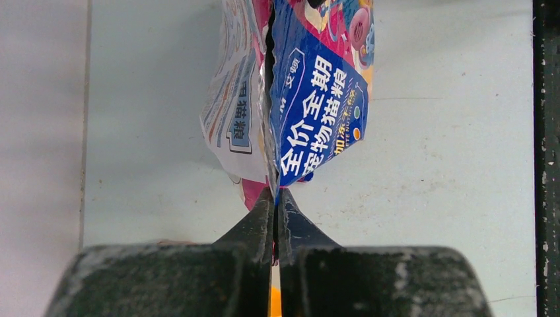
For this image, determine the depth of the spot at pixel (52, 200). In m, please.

~0.505 meters

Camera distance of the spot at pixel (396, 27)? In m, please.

~0.379 meters

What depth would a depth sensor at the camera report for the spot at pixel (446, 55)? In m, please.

~0.360 meters

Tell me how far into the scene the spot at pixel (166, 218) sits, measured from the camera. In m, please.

~0.478 meters

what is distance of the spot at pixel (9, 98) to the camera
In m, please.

~0.446 meters

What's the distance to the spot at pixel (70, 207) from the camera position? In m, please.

~0.533 meters

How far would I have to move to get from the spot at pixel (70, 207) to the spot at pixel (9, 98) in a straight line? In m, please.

~0.208 meters

